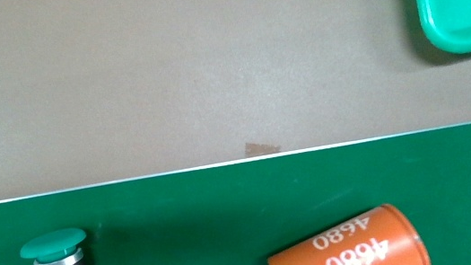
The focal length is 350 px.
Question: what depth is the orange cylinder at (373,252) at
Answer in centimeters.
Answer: 19.5 cm, roughly.

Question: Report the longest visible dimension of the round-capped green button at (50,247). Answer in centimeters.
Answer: I make the round-capped green button at (50,247) about 4.1 cm.

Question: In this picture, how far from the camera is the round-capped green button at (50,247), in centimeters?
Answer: The camera is 21.5 cm from the round-capped green button at (50,247).

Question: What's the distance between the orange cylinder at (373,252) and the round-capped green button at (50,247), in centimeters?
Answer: Around 19.3 cm.

